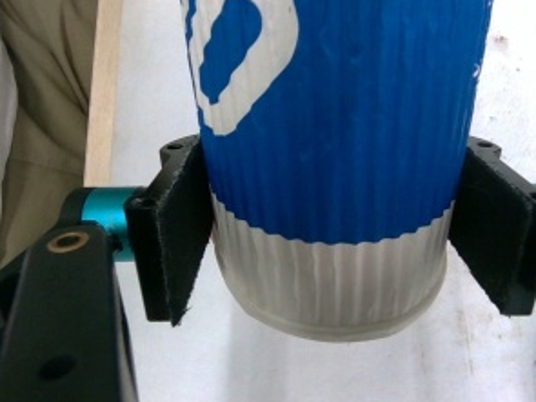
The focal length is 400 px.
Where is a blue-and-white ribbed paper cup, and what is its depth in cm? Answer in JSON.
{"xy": [335, 50], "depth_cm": 6.4}
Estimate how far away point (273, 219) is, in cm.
8.1
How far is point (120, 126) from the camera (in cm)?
18.9
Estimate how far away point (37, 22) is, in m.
0.275
